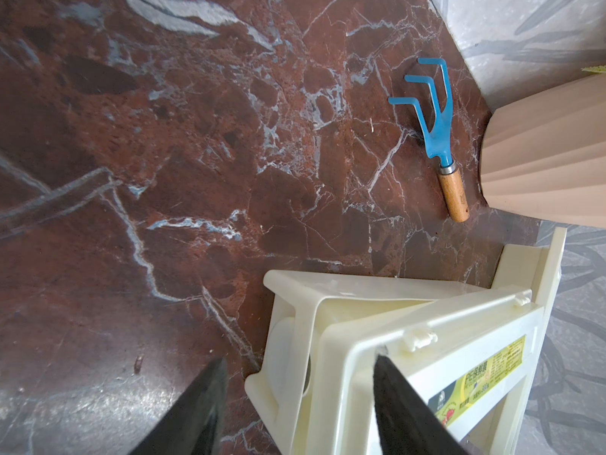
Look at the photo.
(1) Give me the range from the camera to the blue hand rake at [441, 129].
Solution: around 27.5 centimeters
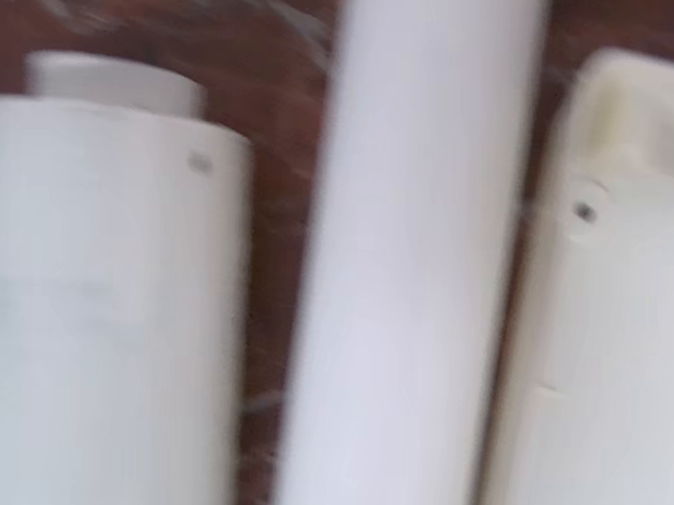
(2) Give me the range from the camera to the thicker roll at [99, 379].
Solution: around 16.9 centimeters
